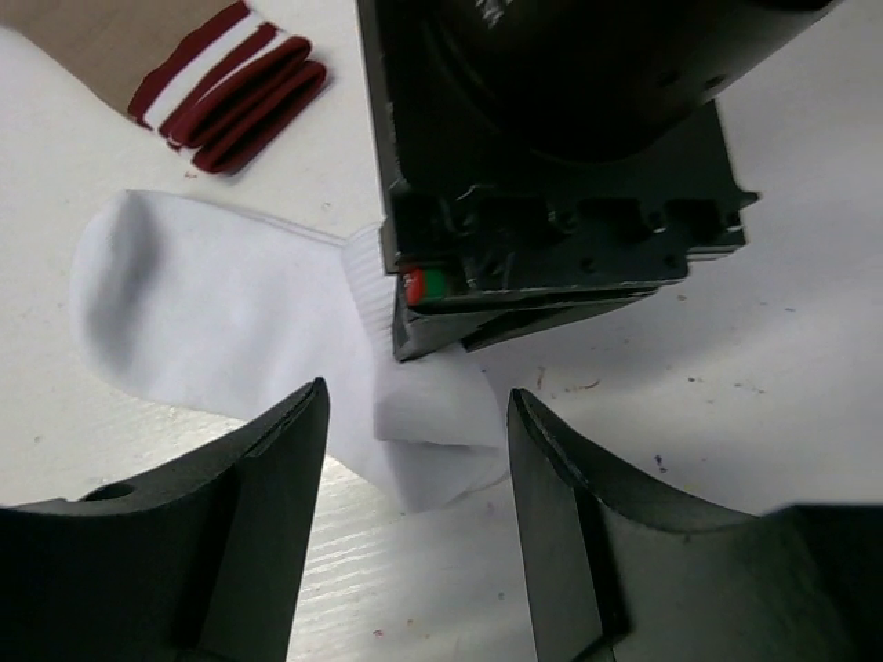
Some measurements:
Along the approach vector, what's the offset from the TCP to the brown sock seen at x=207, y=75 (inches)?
6.3in
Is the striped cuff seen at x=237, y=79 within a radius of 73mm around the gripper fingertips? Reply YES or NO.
NO
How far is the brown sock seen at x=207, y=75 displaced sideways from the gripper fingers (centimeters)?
10.0cm left
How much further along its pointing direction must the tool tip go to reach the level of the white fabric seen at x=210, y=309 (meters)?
0.066m
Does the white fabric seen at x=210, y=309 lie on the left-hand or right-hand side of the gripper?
left
